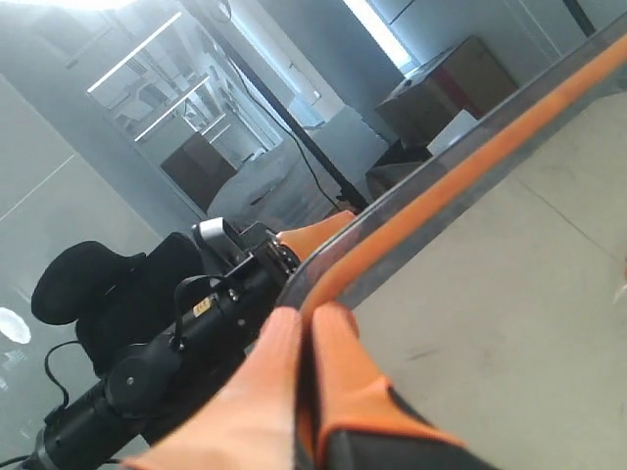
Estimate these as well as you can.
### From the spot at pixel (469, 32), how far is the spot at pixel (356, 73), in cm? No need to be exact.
88

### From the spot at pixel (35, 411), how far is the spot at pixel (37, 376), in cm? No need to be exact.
12

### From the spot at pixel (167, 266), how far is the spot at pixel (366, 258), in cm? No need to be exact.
103

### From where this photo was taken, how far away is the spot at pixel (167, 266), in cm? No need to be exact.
109

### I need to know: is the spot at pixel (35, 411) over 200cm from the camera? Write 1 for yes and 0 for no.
0

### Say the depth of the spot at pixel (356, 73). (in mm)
2607

